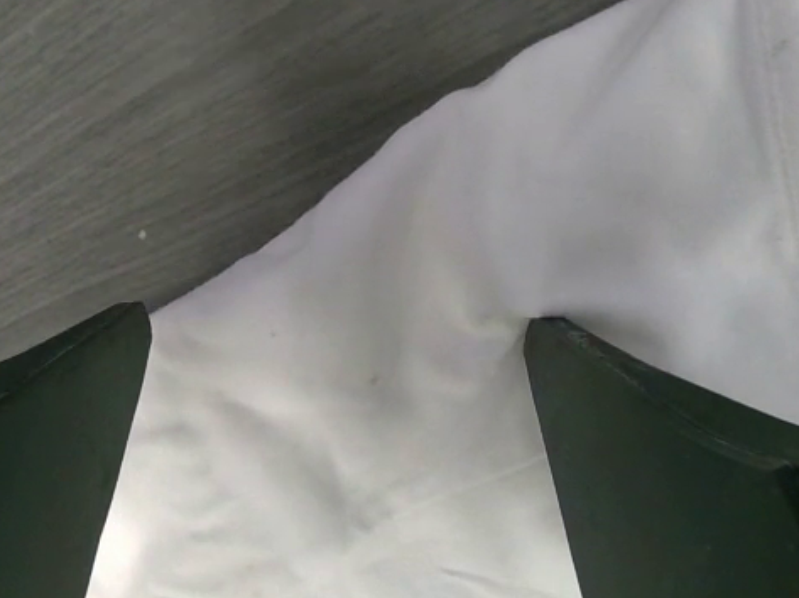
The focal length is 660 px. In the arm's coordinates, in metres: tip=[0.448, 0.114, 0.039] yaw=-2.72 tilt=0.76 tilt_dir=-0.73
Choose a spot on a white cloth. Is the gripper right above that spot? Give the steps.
White cloth: pixel (336, 489)
Going straight down, the gripper lands at: (348, 318)
Error right in the picture: about -0.003 m
Error up in the picture: about -0.045 m
Picture right, in the arm's axes = (cos(yaw), sin(yaw)) = (cos(-2.72), sin(-2.72)) = (-0.912, -0.409)
Picture up, in the arm's axes = (-sin(yaw), cos(yaw)) = (0.409, -0.912)
Move = error right * picture right + error up * picture up = -0.003 * (-0.912, -0.409) + (-0.045) * (0.409, -0.912) = (-0.016, 0.042) m
Target = tip + move = (0.448, 0.114) + (-0.016, 0.042) = (0.432, 0.156) m
Distance to move = sqrt((-0.016)^2 + 0.042^2) = 0.045 m
Lined up (within 0.02 m)? 0.045 >= 0.02, so no
